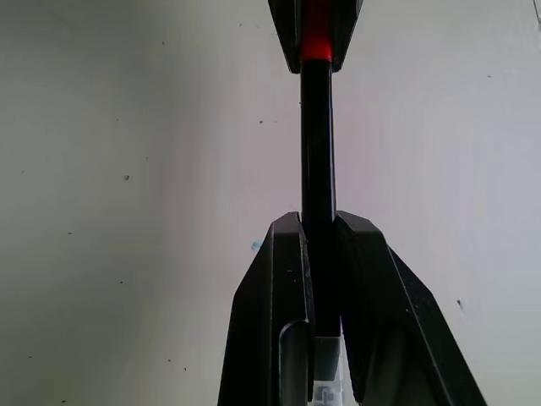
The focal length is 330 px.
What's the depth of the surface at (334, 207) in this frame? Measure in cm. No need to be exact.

Maybe 9 centimetres.

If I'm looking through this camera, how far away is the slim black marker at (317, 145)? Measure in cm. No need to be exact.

9 centimetres, roughly.

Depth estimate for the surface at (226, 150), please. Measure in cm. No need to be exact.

Approximately 15 centimetres.

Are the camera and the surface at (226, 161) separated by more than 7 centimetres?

yes

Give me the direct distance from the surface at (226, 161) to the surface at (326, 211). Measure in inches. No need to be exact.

I get 3 inches.

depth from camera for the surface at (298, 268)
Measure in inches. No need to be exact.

Looks like 3 inches.

